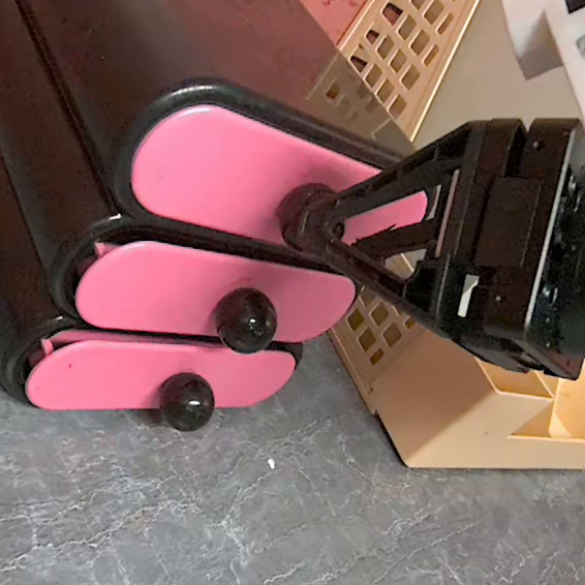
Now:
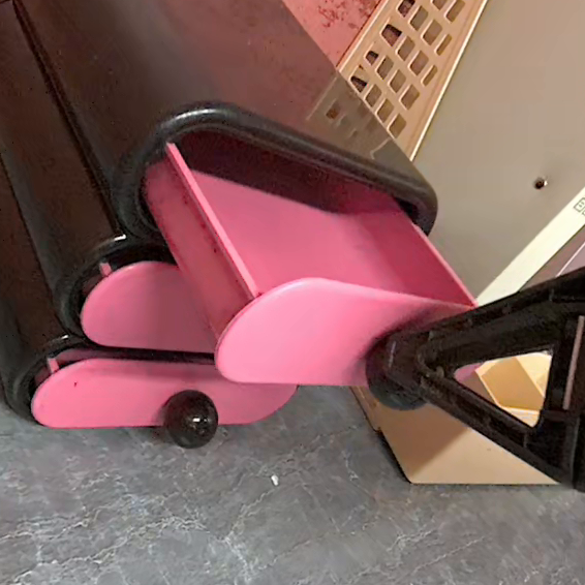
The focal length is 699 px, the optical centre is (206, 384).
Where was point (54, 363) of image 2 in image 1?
[49, 344]
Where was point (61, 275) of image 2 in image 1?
[56, 255]
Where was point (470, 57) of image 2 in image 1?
[471, 37]
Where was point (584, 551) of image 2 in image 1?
[579, 535]
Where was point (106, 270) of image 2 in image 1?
[101, 250]
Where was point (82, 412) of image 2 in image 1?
[77, 394]
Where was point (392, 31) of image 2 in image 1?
[392, 10]
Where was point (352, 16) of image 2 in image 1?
out of view
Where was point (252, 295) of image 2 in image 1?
moved
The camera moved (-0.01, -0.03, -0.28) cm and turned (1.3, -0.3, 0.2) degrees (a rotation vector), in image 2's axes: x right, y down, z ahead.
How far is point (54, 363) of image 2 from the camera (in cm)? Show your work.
In image 1: (49, 344)
Lens distortion: small
With the camera's turn undone = (49, 344) rotated by (-1.3, 0.3, -0.2) degrees = (53, 360)
Disparity in y = 360 - 363 = -3 px, too small to triangulate
Depth ≈ 33.3 cm
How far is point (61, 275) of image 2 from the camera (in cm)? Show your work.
In image 1: (56, 255)
Lens distortion: small, but non-square pixels can throw off triangulation
Depth ≈ 30.5 cm
